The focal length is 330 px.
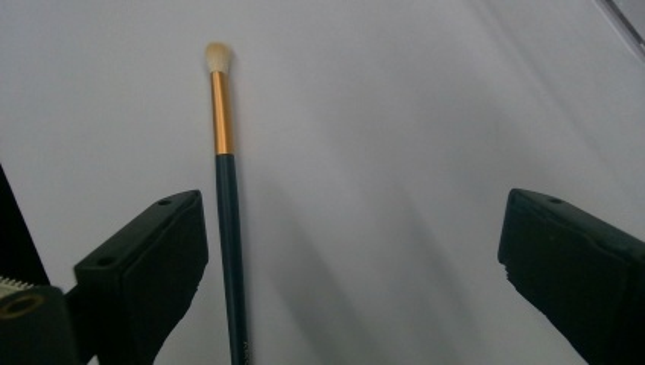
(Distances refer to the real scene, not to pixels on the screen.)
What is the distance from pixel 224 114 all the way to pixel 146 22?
5.9 cm

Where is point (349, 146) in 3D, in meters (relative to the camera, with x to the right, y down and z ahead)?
(0.011, -0.014, 0.135)

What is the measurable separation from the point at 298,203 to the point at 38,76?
0.431ft

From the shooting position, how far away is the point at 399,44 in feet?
0.457

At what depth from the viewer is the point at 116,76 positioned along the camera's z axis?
5.72 inches

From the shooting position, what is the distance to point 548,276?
0.075 meters

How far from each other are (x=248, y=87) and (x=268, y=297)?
0.087 m

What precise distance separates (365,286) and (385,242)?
1.9 cm

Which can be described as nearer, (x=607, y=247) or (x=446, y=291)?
(x=607, y=247)

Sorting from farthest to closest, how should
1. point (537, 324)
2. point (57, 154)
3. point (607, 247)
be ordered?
point (57, 154) > point (537, 324) > point (607, 247)

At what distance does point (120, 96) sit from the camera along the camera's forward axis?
0.144 metres

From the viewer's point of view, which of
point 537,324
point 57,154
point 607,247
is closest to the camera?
point 607,247

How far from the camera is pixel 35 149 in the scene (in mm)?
143

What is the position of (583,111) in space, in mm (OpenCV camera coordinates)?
(104, -28, 131)

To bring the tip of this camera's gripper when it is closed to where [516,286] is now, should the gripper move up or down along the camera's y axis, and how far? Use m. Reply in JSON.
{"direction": "down", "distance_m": 0.021}

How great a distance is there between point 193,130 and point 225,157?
2.0 centimetres

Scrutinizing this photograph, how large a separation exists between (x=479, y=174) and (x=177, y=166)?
124 millimetres

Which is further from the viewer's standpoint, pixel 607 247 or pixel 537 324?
pixel 537 324

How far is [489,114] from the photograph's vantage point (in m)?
0.133

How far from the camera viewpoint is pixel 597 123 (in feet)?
0.426

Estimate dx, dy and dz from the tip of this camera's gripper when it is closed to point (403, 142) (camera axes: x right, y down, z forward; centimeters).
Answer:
(2.4, -2.3, 2.1)

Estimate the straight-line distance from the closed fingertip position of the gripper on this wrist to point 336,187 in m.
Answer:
0.021

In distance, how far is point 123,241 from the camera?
0.065 m

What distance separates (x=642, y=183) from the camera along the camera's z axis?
126mm

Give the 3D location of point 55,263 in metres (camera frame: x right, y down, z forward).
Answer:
(-0.111, 0.034, 0.137)

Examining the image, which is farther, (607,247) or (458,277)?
(458,277)

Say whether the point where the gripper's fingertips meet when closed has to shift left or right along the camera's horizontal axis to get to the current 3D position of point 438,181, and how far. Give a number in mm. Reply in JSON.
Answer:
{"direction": "right", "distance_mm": 37}
